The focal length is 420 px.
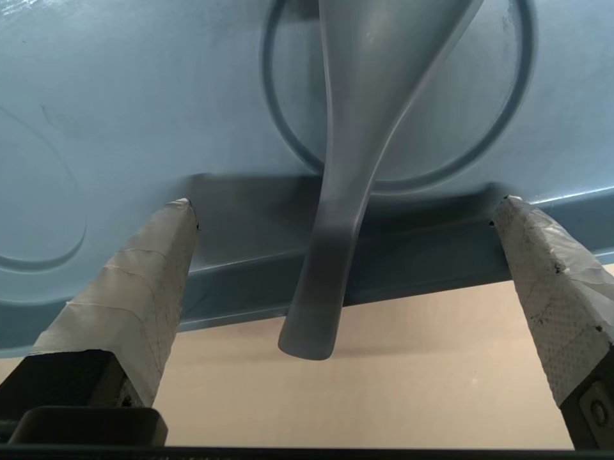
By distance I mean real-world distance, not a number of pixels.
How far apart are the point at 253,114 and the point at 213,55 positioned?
0.062 feet

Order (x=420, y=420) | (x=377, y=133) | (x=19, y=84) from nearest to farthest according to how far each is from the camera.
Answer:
(x=377, y=133) < (x=19, y=84) < (x=420, y=420)

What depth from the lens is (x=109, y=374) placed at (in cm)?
6.7

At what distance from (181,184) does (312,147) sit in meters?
0.045

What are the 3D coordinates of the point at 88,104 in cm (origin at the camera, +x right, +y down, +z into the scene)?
(-6.5, -3.7, 12.4)

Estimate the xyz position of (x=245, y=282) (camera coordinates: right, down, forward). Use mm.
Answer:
(-21, 18, 145)

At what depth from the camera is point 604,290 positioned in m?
0.077

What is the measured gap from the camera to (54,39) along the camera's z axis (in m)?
0.114

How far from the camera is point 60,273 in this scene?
0.165 meters

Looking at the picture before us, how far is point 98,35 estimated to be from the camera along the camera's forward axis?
11.2 cm

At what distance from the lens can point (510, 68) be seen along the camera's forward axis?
0.108m

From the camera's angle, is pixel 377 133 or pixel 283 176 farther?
pixel 283 176

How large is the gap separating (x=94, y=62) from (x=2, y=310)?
11.9 cm

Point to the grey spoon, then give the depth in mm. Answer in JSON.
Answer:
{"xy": [372, 77], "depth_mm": 89}

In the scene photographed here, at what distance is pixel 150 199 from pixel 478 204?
107mm

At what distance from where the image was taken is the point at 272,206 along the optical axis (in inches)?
5.41

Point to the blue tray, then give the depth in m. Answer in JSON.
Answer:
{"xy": [604, 115], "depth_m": 0.112}

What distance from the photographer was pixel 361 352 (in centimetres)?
21.0

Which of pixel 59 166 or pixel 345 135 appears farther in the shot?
pixel 59 166
